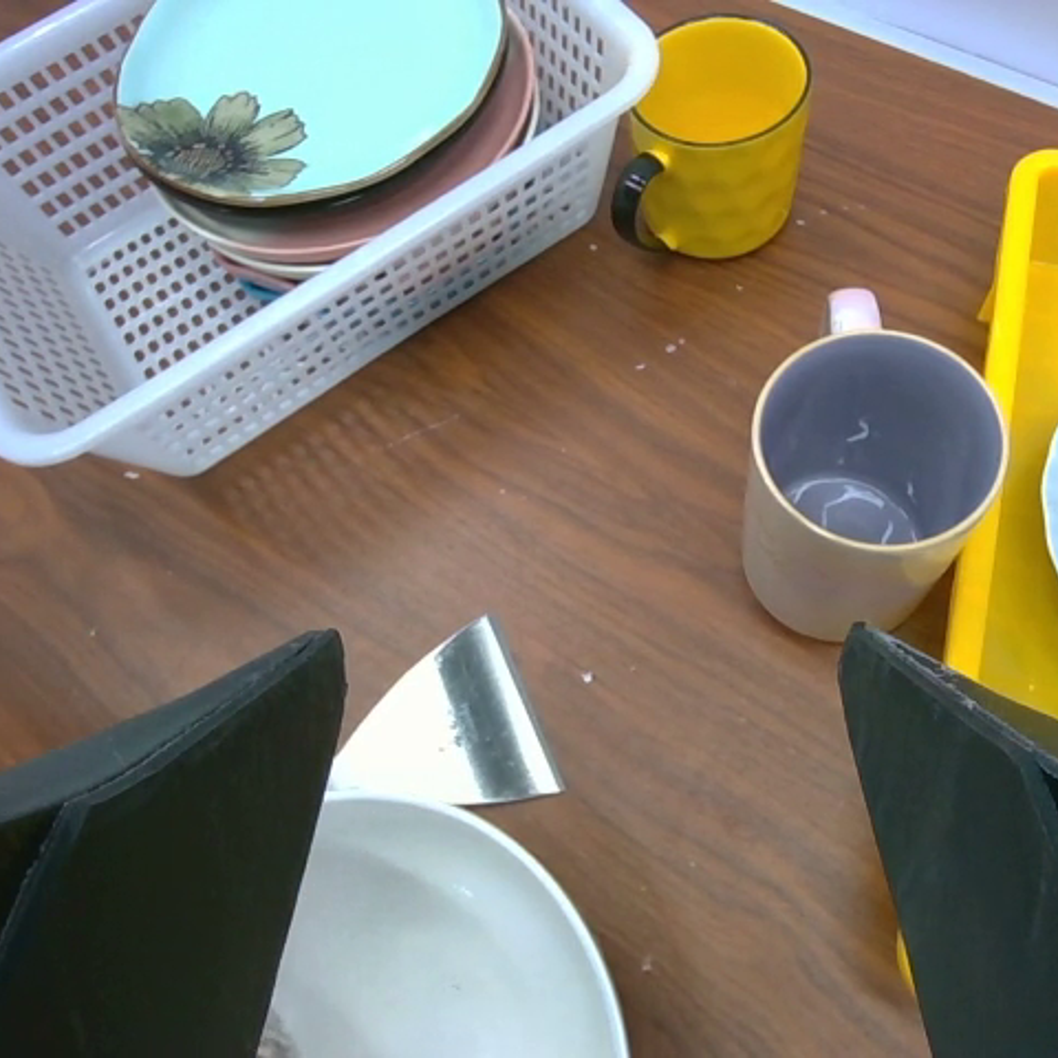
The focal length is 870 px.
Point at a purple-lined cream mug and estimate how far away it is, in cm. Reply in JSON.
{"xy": [880, 446], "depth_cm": 35.5}
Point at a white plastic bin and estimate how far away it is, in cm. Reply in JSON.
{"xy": [82, 320], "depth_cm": 49.2}
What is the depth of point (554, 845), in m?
0.368
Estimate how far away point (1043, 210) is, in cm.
41.3
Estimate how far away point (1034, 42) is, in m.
0.502
